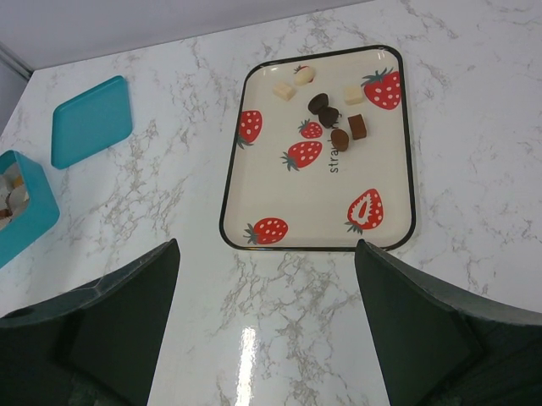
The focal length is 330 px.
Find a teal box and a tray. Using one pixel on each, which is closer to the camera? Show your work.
Teal box: at (40, 216), depth ≈ 57.7 cm
Tray: at (352, 194), depth ≈ 45.8 cm
Depths: 45.8 < 57.7
Closer: tray
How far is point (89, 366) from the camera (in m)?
0.076
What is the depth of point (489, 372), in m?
0.060
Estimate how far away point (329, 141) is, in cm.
50.6
